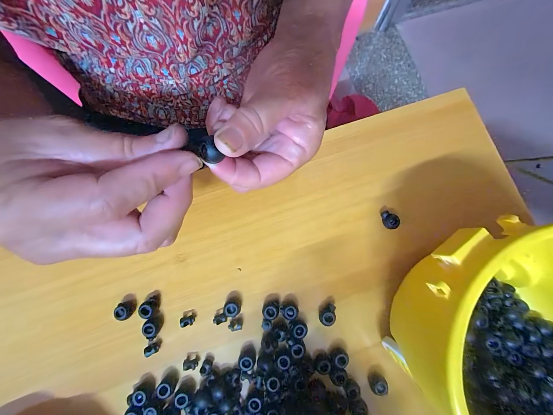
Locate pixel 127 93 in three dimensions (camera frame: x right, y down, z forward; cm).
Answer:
(-18.2, -13.9, 28.8)

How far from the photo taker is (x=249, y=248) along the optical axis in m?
0.24

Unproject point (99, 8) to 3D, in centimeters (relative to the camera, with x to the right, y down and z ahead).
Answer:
(-14.6, -16.5, 19.4)

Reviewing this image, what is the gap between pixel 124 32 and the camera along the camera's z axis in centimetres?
21.7

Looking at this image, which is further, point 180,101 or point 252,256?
point 180,101

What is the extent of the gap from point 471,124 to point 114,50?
0.40m

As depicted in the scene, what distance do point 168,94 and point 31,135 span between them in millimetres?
199

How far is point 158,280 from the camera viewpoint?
0.754ft

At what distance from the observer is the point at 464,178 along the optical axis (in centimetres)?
26.8

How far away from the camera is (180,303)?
229 millimetres

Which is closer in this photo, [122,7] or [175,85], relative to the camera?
[122,7]

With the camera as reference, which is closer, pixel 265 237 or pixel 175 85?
pixel 265 237

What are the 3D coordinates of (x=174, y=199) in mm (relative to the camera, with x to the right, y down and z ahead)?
(-54, -4, 125)

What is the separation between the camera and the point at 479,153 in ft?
0.89

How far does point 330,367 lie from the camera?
0.705 ft

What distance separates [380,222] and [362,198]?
0.102 feet

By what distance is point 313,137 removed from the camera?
160 mm

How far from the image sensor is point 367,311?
9.14 inches

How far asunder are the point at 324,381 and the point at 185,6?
1.147 feet

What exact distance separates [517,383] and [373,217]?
0.18 metres

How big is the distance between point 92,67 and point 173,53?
0.11 meters
